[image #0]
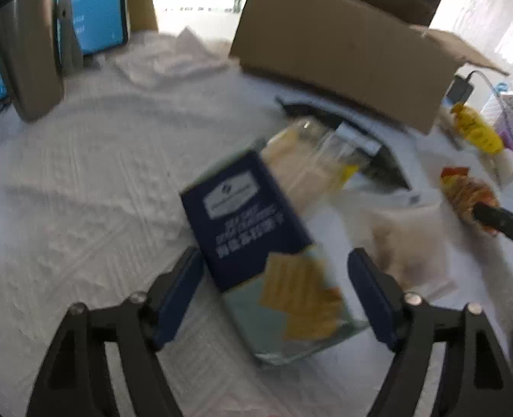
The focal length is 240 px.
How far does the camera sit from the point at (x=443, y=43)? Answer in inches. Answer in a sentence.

The camera is separated from the point at (x=443, y=43) by 8.1 inches.

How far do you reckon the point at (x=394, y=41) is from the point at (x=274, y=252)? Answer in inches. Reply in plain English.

Straight-line distance, the point at (x=394, y=41) to the point at (x=274, y=252): 9.8 inches.

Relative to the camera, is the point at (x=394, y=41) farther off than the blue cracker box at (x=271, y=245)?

yes

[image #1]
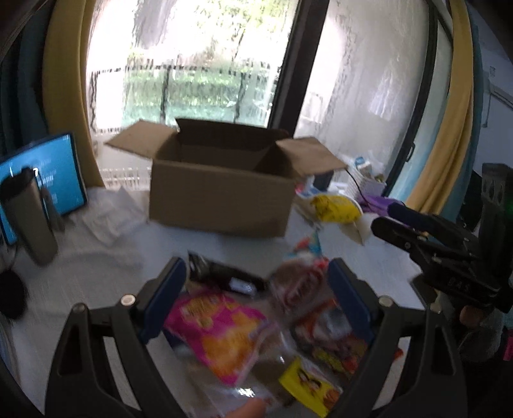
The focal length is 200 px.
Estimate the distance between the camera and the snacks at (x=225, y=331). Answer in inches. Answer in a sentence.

From the lens, the snacks at (x=225, y=331) are about 6.4 inches away.

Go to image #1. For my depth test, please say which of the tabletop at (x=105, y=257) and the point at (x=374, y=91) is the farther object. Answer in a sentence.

Of the tabletop at (x=105, y=257) and the point at (x=374, y=91), the one farther from the camera is the point at (x=374, y=91).

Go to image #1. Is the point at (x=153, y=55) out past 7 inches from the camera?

yes

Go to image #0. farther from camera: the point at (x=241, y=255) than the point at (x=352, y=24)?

no

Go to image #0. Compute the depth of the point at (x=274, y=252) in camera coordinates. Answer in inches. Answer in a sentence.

The distance between the lens and the point at (x=274, y=252) is 4.3 inches.

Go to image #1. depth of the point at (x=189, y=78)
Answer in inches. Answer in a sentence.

The camera is separated from the point at (x=189, y=78) by 16.8 inches.

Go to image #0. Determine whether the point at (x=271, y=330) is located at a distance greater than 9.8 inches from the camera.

no

